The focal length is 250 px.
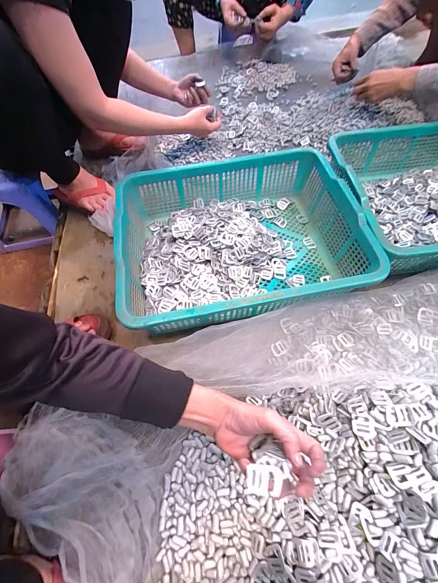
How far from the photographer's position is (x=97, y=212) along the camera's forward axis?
0.641 m

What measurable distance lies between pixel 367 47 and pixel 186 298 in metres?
1.118

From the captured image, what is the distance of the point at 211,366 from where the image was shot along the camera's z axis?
393 millimetres

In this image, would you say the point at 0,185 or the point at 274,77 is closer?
the point at 0,185

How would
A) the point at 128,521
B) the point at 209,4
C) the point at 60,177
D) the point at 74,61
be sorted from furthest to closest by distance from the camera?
the point at 209,4 → the point at 60,177 → the point at 74,61 → the point at 128,521

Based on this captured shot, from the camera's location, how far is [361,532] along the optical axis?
0.328 metres

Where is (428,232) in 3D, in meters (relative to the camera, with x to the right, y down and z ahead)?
(0.476, -0.134, 0.579)

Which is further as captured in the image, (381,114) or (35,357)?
(381,114)

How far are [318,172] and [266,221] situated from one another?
0.164 m

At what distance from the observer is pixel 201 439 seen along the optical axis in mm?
417

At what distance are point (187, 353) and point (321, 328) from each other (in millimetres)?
268

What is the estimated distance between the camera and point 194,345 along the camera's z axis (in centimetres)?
42.4

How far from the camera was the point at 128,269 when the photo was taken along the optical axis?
0.477 meters

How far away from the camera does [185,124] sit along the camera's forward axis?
67.5cm

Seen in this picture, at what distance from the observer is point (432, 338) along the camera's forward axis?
440 mm

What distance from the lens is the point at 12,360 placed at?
238 millimetres

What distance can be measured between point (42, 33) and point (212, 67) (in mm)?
994

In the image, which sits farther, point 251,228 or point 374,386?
point 251,228

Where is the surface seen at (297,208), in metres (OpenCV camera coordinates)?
(0.215, -0.225, 0.695)

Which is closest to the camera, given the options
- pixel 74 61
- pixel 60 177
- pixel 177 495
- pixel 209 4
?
pixel 177 495

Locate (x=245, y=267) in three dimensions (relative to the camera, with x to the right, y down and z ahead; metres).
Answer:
(0.059, -0.053, 0.563)

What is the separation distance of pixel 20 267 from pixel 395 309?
103.9 centimetres

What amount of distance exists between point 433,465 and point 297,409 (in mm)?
166
